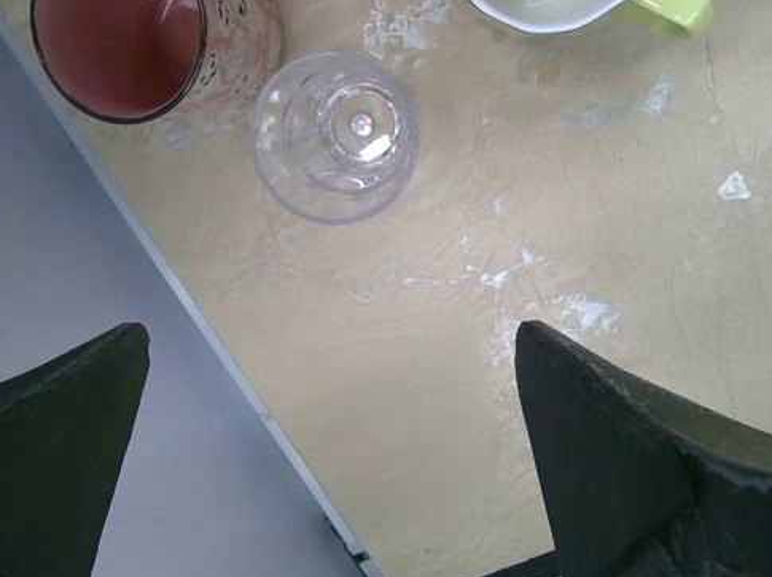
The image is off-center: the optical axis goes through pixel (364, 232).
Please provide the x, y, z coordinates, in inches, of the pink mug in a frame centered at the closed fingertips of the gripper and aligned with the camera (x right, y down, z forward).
(-4.7, -5.8, 8.7)
